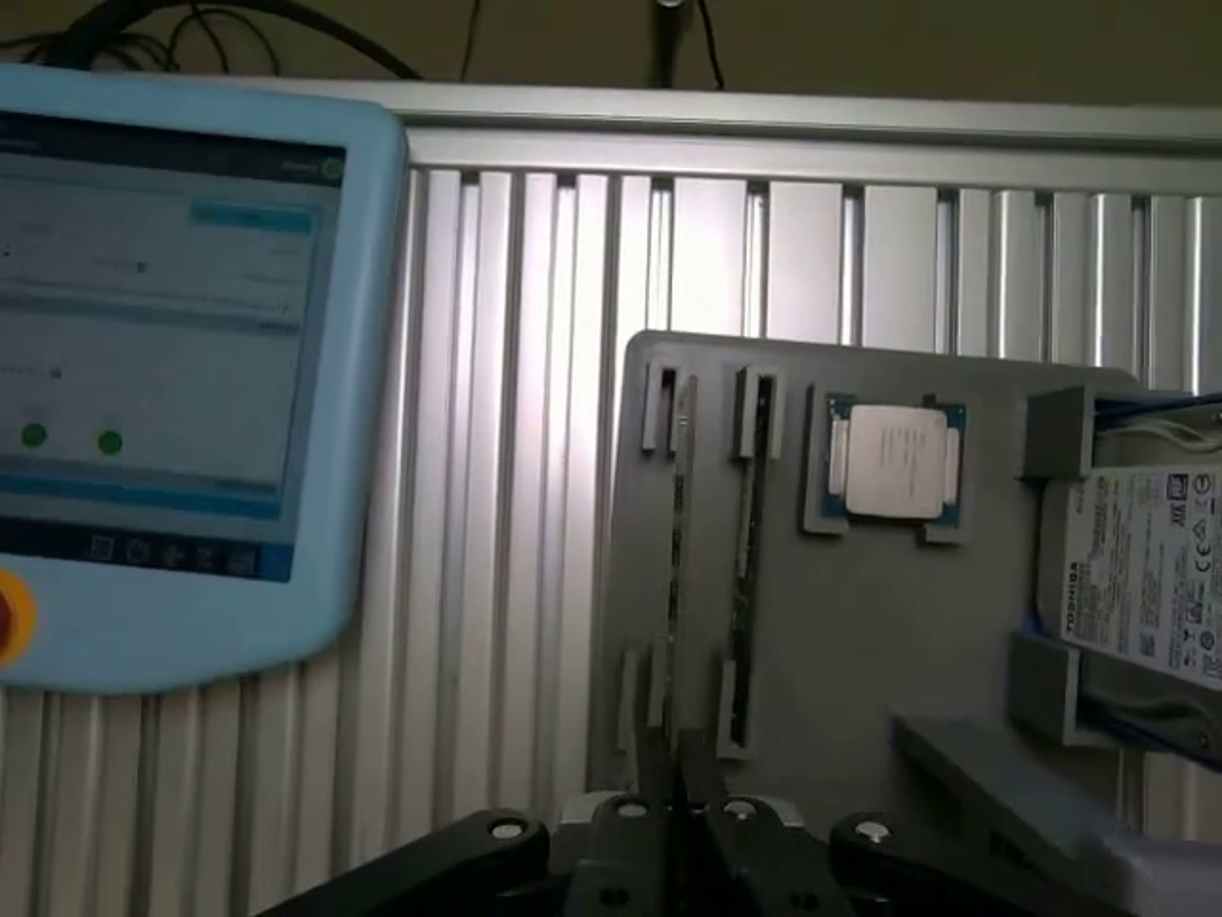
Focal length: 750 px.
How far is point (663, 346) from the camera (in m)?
0.302
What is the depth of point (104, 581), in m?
0.267
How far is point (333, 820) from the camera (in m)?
0.301
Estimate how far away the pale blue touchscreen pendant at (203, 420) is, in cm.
27.6
